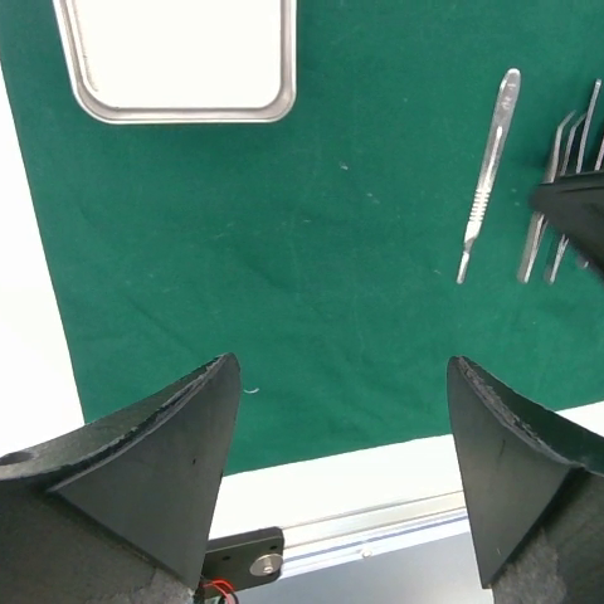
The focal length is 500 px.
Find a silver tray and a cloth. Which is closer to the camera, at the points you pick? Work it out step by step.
Silver tray: at (150, 62), depth ≈ 21.6 cm
Cloth: at (292, 244), depth ≈ 28.6 cm
Comparison: 21.6 < 28.6
Closer: silver tray
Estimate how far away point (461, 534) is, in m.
0.541
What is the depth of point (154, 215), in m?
0.250
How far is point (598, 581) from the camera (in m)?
0.061
